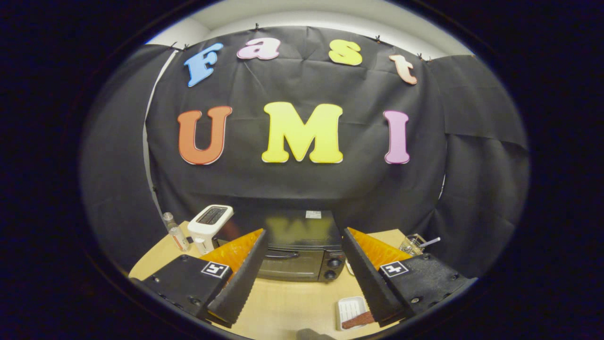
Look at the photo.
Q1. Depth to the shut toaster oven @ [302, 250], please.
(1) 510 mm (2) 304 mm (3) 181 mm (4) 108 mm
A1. 2

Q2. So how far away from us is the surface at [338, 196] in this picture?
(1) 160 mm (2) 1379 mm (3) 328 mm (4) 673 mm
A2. 4

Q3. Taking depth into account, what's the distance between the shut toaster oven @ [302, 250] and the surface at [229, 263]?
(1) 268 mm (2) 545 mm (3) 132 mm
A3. 1

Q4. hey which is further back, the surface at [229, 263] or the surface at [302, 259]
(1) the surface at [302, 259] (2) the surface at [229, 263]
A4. 1

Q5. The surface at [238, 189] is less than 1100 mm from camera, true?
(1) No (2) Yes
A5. 2

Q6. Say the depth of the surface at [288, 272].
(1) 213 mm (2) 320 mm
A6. 2

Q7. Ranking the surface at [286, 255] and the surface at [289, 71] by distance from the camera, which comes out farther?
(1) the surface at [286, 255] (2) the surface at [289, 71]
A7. 2

